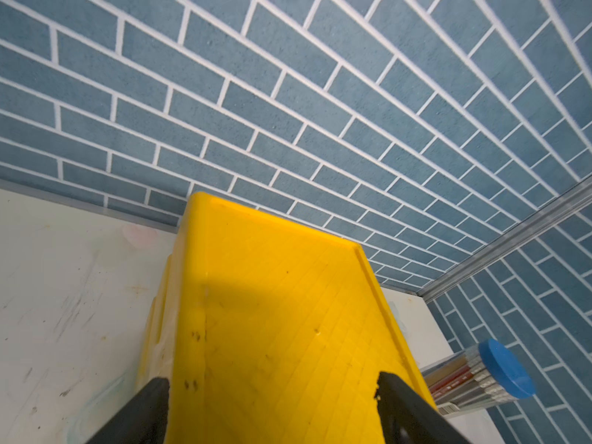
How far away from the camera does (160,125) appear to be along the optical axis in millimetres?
344

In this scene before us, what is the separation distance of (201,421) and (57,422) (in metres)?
0.244

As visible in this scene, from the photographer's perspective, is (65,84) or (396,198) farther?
(396,198)

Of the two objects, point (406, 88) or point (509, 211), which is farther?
point (509, 211)

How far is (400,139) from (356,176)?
0.088m

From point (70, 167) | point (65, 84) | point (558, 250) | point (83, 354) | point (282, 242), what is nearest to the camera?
point (282, 242)

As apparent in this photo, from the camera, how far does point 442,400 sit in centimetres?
36.3

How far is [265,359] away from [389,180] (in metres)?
0.437

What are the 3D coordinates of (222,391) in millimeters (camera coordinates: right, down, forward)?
(-35, 75, 111)

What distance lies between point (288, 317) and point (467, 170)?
51.5 centimetres

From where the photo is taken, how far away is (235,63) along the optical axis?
0.319 meters

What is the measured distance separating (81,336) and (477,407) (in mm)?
519

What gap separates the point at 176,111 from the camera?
33.8cm

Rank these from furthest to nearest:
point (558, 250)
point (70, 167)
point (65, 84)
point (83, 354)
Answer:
1. point (558, 250)
2. point (70, 167)
3. point (65, 84)
4. point (83, 354)

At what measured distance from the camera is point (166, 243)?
0.403 metres

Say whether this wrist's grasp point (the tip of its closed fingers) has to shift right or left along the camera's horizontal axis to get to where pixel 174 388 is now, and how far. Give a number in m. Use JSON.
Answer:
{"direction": "left", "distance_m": 0.042}

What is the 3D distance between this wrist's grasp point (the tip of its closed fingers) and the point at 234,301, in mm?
63

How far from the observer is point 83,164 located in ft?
1.162

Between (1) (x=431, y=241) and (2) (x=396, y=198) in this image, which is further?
(1) (x=431, y=241)

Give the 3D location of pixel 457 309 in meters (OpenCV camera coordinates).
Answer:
(0.462, 0.239, 0.754)

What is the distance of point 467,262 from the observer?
75.2cm

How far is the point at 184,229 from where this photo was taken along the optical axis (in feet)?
0.574

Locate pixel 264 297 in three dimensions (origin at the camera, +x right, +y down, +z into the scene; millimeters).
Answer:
(-22, 48, 162)

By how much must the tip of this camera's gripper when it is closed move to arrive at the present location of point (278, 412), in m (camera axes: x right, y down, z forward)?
(0.000, 0.034, 0.028)

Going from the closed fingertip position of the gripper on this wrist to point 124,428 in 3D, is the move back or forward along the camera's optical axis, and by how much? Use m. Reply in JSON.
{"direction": "back", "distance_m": 0.031}

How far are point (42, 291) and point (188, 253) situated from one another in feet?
0.890

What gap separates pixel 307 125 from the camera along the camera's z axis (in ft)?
1.286
